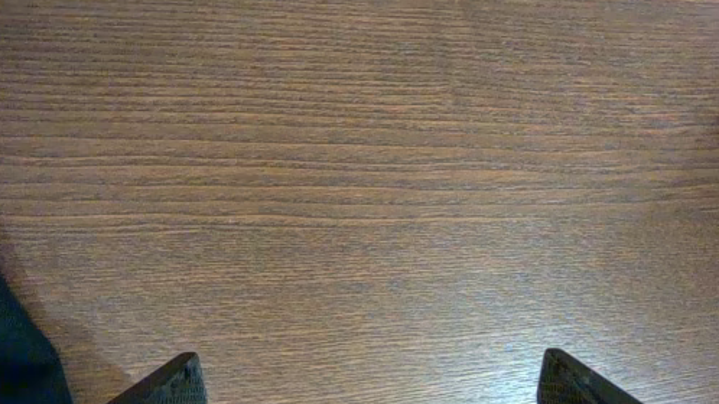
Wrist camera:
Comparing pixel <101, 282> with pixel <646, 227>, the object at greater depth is pixel <646, 227>.
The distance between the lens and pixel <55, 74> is 0.186 meters.
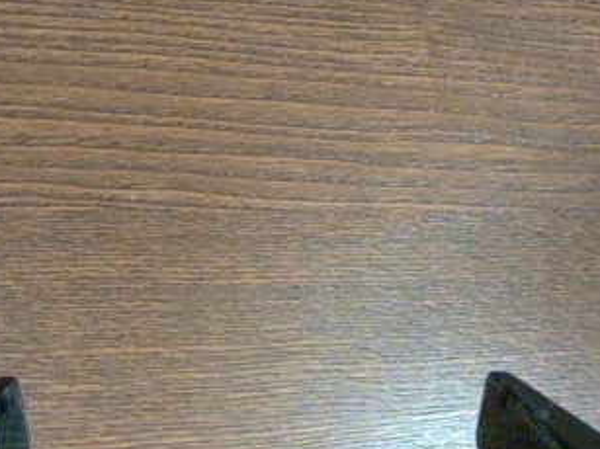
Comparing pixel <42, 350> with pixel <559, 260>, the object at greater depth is pixel <559, 260>.
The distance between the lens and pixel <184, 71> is 0.197 meters.
